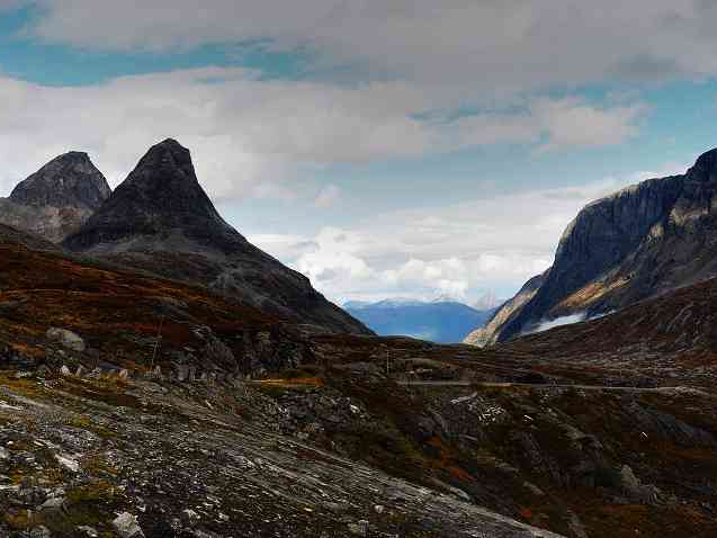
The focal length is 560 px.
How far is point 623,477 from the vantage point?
7145cm

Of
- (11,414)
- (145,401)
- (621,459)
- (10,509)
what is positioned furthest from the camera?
(621,459)

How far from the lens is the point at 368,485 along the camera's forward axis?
28.7m

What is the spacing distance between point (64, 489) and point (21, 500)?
1.35m

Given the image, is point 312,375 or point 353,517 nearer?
point 353,517

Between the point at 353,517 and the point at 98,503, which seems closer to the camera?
the point at 98,503

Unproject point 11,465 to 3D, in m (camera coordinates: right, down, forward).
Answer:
(-9.49, 5.38, 15.15)

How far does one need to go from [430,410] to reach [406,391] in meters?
4.46

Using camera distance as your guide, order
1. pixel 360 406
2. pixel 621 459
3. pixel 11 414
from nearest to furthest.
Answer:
pixel 11 414
pixel 360 406
pixel 621 459

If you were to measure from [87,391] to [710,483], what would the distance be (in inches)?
3350

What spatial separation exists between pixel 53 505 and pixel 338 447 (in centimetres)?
3525

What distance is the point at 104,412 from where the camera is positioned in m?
25.6

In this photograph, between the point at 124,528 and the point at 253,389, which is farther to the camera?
the point at 253,389

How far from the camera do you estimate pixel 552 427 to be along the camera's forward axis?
3104 inches

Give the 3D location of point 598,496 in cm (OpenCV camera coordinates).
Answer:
(2873, 2736, 6762)

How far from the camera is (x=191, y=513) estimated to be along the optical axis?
51.5 feet

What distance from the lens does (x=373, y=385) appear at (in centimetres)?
6941

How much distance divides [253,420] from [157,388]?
380 inches

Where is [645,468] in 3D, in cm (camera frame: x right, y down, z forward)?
(4003, 2792, 7882)

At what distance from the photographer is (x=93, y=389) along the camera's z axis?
30.4 meters

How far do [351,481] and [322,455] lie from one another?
6.34m

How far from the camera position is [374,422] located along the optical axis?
56154mm

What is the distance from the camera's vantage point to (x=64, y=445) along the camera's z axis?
59.6ft
